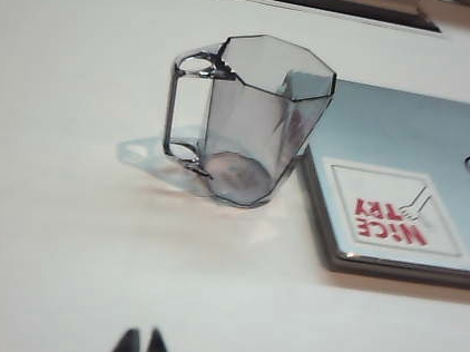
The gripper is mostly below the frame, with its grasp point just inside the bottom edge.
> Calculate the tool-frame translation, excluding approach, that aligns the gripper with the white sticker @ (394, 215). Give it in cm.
15.2 cm to the right and 14.1 cm down.
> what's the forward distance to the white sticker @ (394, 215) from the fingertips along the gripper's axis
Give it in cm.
23.2 cm.
